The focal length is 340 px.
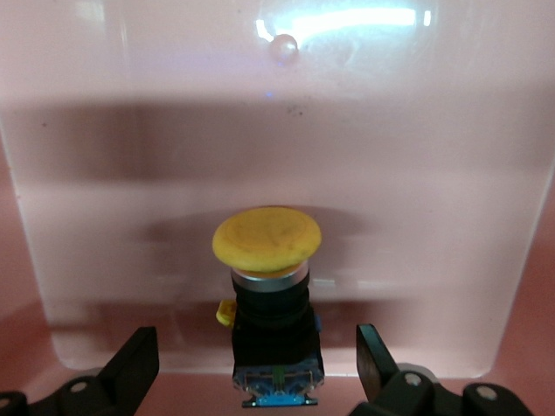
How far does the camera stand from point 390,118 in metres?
0.125

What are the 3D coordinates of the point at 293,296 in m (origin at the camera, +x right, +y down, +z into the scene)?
(0.006, 0.032, 0.120)

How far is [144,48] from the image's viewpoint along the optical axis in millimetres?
118

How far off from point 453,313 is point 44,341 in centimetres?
19.2

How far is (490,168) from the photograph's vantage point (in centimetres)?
13.1

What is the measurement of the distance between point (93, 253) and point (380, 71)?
13.8cm

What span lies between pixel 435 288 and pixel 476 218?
3.6cm

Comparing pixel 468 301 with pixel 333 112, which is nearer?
pixel 333 112

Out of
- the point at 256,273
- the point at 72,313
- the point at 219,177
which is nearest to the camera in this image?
the point at 256,273

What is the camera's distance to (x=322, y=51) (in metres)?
0.118

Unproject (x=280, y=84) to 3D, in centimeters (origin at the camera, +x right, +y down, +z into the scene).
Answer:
(0.1, -4.4, 12.1)

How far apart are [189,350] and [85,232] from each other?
0.074m

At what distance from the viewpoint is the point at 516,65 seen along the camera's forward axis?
118mm

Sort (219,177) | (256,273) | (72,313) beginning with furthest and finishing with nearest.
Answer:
(72,313), (219,177), (256,273)

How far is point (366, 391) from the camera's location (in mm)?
133

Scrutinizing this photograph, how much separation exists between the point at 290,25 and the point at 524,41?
0.081 metres

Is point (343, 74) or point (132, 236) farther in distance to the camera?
point (132, 236)

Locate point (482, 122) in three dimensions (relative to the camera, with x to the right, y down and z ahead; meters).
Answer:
(0.076, -0.032, 0.125)

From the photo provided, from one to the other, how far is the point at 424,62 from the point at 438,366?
14.1 cm

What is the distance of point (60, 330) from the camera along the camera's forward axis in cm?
16.1

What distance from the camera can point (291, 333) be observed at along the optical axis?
5.01 inches

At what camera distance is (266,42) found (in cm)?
11.7

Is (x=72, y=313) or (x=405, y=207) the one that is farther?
(x=72, y=313)
